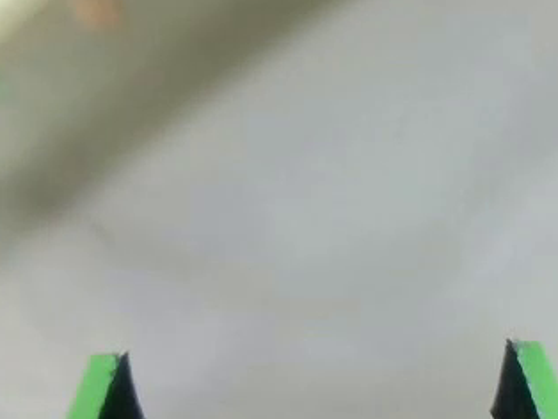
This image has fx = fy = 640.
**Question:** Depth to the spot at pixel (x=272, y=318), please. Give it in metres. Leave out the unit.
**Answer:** 0.307

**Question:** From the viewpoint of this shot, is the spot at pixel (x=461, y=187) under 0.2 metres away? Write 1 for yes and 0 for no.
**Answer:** 0

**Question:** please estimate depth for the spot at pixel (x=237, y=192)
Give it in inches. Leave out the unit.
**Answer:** 12.5

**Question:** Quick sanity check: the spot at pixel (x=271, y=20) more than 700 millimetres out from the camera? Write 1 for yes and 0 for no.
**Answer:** 0

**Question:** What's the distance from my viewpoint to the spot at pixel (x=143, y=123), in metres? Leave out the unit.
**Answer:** 0.334

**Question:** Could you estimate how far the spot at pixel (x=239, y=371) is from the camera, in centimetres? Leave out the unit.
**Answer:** 30.7

